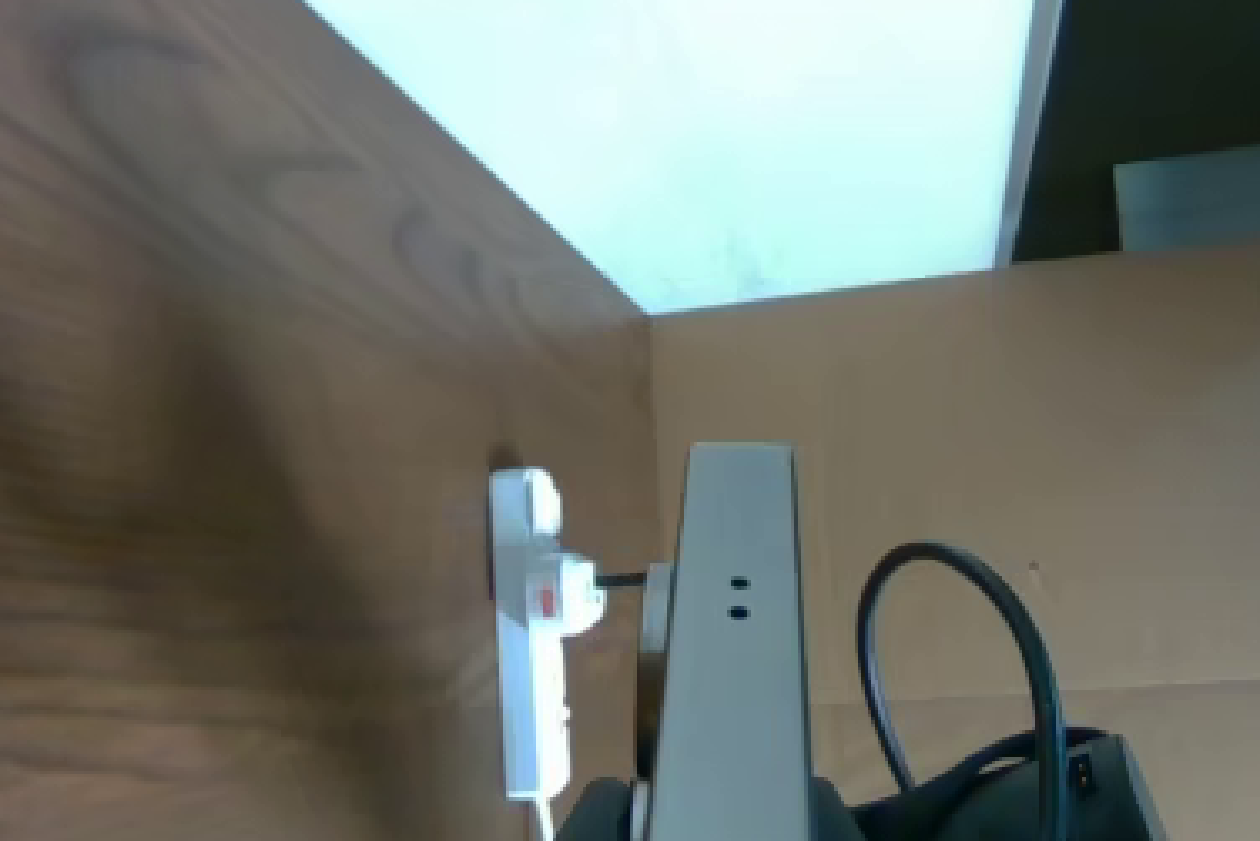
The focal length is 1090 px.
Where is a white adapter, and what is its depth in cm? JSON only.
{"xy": [551, 598], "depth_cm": 66.0}
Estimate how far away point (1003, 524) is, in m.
1.031
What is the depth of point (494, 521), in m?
0.690
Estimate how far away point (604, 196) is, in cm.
82.1
